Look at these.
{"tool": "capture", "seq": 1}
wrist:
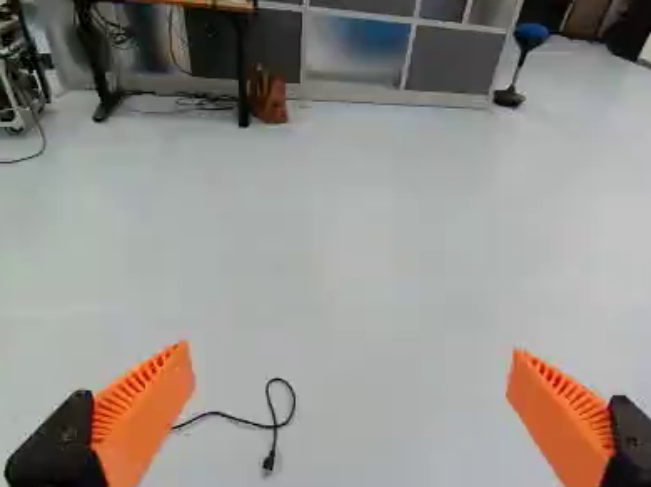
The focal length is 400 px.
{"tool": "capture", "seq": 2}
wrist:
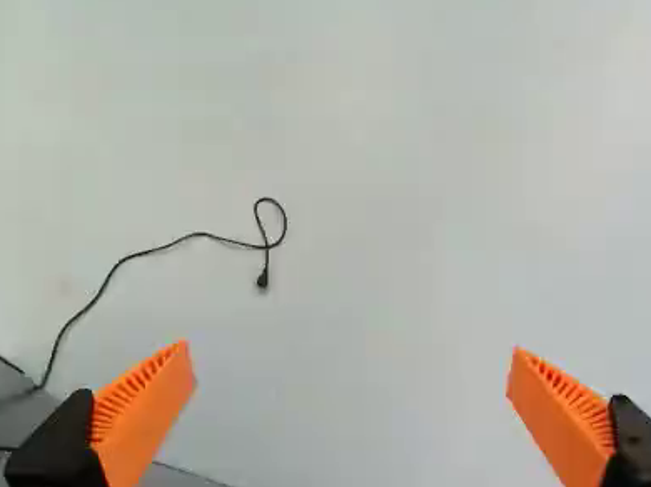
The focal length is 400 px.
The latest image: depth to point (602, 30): 171 centimeters.
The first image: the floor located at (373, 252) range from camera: 182 centimeters.
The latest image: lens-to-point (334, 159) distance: 127 centimeters.
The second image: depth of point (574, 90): 150 centimeters.
